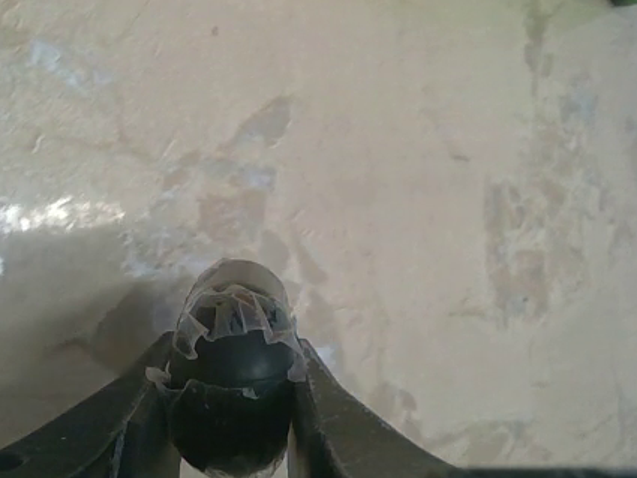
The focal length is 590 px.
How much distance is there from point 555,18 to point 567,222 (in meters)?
0.143

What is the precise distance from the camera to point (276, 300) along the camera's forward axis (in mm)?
128

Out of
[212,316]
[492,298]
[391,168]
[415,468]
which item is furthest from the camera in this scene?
[492,298]

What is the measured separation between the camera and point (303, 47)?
0.750 ft

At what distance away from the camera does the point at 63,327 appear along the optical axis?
0.150 metres

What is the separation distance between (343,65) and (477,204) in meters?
0.116

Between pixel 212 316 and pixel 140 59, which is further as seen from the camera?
pixel 140 59

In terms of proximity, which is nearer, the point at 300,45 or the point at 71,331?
the point at 71,331

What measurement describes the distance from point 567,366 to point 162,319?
30.1 centimetres

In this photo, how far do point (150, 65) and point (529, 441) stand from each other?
0.290 meters

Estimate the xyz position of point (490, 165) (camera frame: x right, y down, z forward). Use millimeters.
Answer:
(94, -40, 332)

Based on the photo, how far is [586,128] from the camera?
44.8cm

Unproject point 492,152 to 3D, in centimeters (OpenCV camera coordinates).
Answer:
(9.6, -4.8, 33.5)

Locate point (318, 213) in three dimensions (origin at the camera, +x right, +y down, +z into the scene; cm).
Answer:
(0.0, -1.0, 22.6)

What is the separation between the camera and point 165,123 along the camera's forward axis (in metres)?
0.179

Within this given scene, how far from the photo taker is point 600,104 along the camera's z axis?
0.475 metres

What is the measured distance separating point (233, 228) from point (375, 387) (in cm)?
9.6

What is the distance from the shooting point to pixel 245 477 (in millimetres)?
111

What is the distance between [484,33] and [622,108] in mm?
239

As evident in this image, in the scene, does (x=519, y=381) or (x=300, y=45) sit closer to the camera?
(x=300, y=45)

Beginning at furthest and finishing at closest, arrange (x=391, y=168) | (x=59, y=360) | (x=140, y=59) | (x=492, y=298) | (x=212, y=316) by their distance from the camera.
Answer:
(x=492, y=298)
(x=391, y=168)
(x=140, y=59)
(x=59, y=360)
(x=212, y=316)

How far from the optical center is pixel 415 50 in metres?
0.287

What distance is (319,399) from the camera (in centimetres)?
9.8
